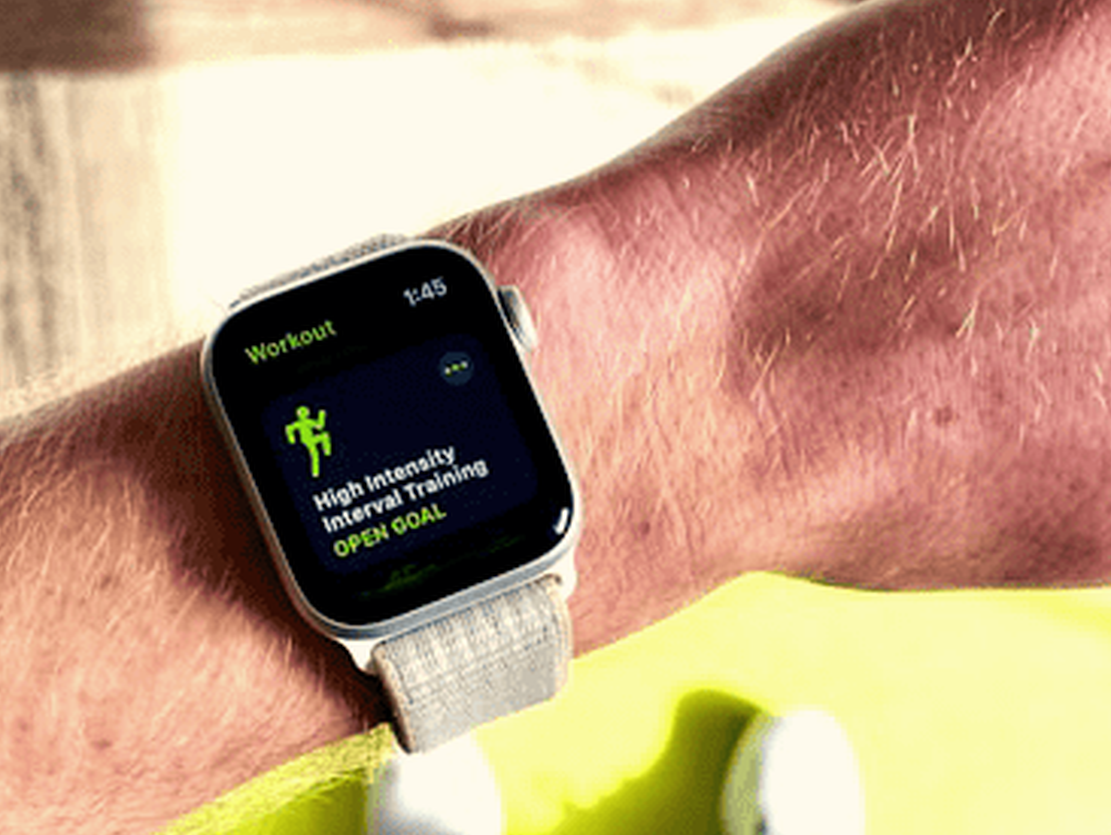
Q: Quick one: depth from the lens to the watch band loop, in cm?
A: 20.7 centimeters.
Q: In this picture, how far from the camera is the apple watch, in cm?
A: 20.5 centimeters.
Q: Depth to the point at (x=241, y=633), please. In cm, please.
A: 20.9 centimeters.
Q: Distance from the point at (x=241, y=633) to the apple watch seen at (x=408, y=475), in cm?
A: 2.7 centimeters.
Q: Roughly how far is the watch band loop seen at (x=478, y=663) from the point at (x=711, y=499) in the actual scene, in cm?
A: 3.8 centimeters.
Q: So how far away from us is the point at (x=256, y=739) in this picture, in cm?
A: 21.5 centimeters.
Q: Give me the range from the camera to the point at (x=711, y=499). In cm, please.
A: 22.5 centimeters.
